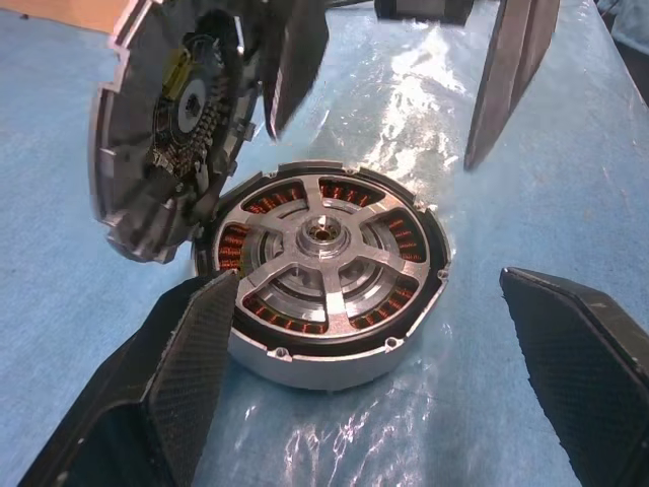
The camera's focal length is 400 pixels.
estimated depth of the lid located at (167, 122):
10.5 centimeters
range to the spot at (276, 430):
13.1 centimeters
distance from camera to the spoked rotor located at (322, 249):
14.0 centimeters
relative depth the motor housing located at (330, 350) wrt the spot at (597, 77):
-18.9 centimeters
